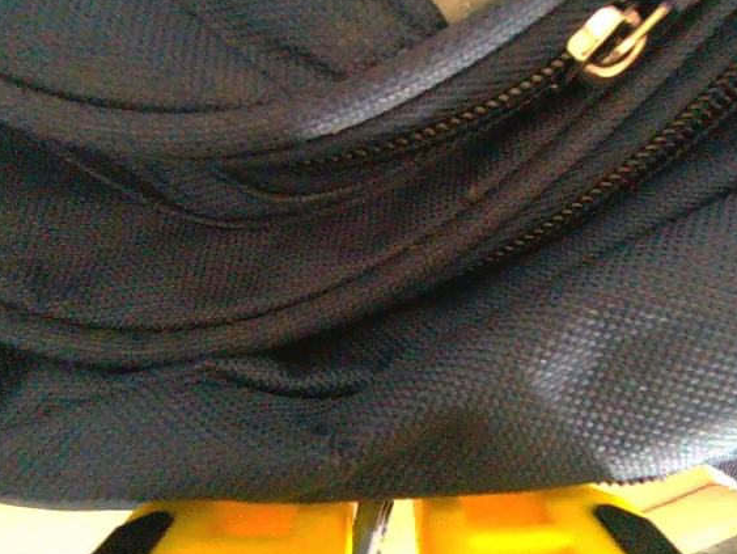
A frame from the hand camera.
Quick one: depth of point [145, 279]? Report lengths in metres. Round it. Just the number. 0.09
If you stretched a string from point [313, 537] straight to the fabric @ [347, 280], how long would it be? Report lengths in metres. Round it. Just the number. 0.04
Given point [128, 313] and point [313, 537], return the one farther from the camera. point [128, 313]
